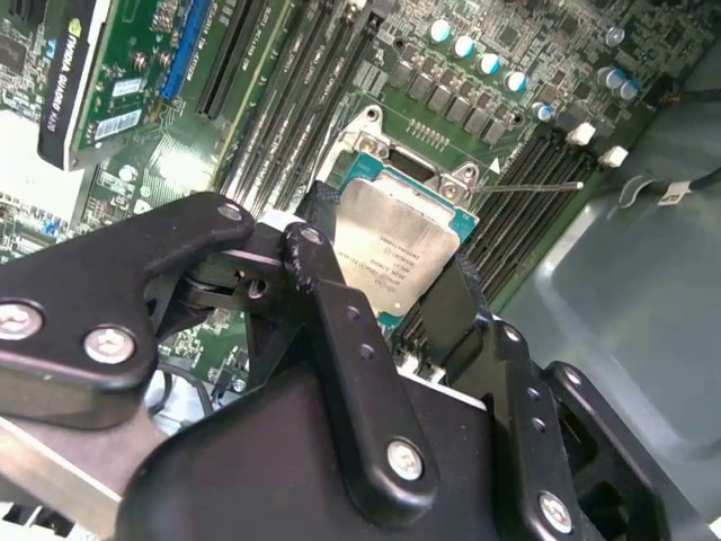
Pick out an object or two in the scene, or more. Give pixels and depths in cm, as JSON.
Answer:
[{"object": "cpu", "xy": [398, 254], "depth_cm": 15.1}]

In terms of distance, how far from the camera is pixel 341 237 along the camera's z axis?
0.485ft

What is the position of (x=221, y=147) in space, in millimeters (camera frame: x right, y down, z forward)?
(-67, -59, 217)

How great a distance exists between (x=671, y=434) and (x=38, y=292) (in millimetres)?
177

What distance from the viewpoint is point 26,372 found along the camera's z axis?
53 millimetres

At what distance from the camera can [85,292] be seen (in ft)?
0.219

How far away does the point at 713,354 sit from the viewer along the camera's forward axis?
145 millimetres

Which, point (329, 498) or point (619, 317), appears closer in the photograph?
point (329, 498)

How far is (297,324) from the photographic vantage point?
9.3 cm

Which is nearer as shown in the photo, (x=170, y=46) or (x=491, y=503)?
(x=491, y=503)

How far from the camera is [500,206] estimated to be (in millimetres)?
232

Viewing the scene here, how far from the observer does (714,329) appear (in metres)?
0.149

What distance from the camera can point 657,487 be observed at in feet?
0.295

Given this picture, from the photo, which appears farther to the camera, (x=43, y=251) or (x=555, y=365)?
(x=555, y=365)

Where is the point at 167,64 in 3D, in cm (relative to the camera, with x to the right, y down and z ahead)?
(-7.8, -8.2, 18.0)

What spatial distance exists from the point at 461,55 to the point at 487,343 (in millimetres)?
136

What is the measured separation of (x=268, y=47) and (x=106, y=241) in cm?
15.1

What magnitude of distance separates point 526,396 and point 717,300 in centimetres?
10.7
